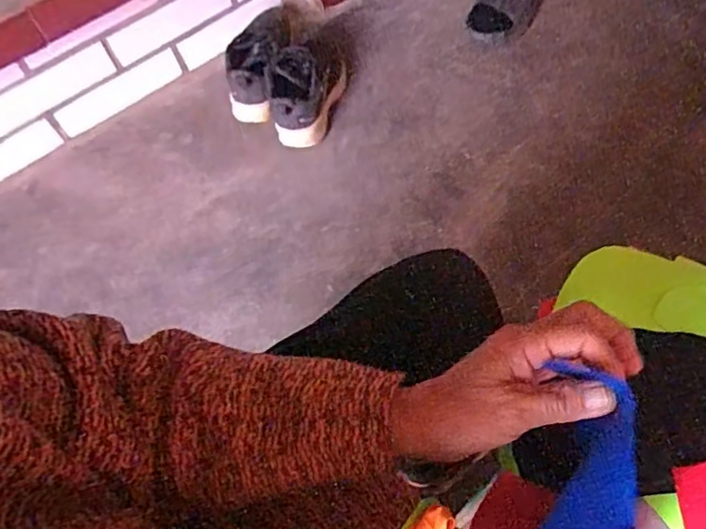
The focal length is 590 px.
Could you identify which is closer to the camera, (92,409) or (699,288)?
(92,409)

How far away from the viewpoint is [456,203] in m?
1.057

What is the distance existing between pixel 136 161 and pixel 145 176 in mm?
36

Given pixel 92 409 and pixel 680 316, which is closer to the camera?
pixel 92 409

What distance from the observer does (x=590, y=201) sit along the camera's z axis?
3.329 feet

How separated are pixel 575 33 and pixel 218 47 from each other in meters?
0.723

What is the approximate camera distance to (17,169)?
3.789 feet

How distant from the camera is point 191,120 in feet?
3.897

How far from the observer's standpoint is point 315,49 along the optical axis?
3.828 ft

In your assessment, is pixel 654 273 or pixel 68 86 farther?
pixel 68 86

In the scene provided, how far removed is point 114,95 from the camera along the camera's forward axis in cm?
118.7

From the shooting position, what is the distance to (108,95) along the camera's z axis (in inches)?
46.45

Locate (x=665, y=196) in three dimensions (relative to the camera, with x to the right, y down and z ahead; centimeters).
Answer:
(57.7, -12.7, 102.1)

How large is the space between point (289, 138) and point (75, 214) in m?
0.387

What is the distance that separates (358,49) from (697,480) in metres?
1.102

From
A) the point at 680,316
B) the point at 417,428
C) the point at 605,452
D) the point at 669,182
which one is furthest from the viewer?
the point at 669,182

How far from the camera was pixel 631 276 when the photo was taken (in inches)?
18.41

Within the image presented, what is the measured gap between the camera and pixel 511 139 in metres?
1.124

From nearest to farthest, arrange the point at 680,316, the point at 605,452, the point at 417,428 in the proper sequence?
the point at 605,452 → the point at 417,428 → the point at 680,316

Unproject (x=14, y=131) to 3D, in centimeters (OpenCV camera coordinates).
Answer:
(-52.9, -20.2, 110.8)

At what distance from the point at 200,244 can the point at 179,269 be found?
0.186 ft

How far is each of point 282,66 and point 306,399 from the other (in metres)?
0.912

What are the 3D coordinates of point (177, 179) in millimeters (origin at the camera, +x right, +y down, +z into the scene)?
(-301, -143, 1165)
